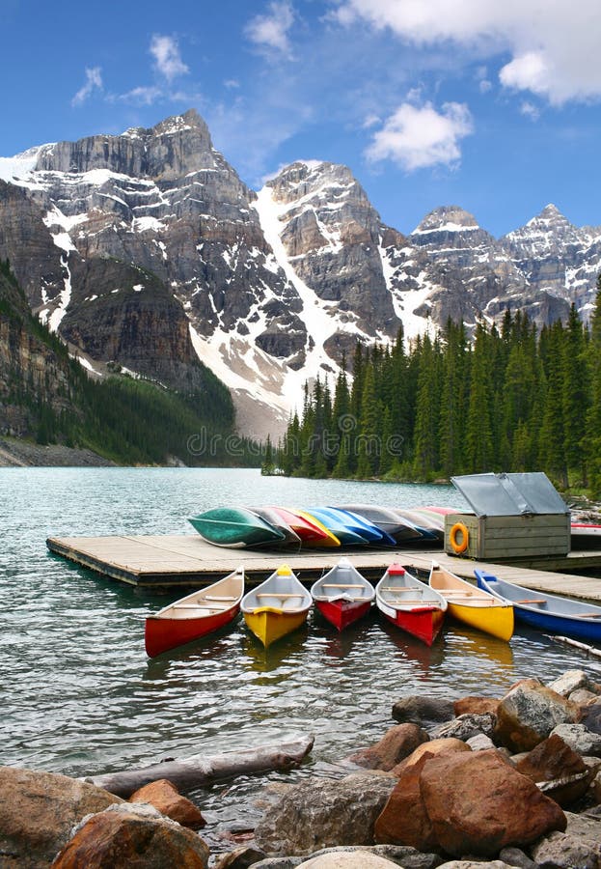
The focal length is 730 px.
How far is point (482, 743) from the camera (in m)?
9.031
